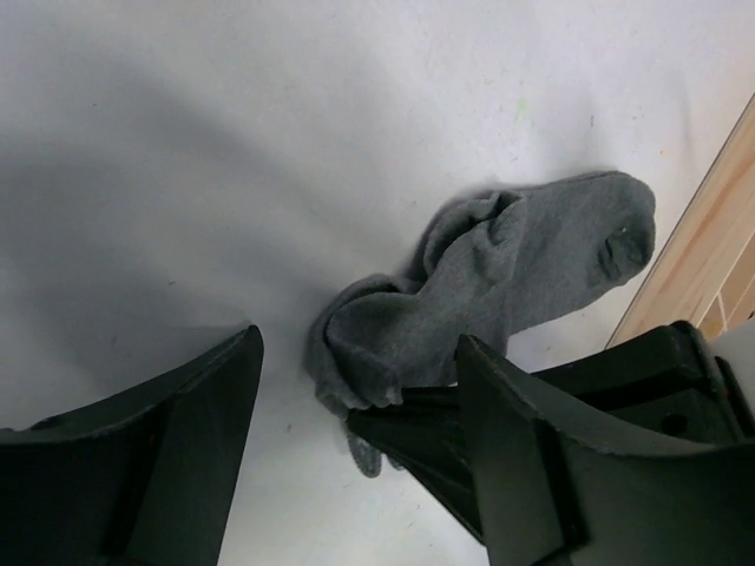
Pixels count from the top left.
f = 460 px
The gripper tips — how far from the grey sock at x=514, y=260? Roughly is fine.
About 9cm.
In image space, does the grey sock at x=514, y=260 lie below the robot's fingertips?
No.
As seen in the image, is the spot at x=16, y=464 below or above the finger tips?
Below.
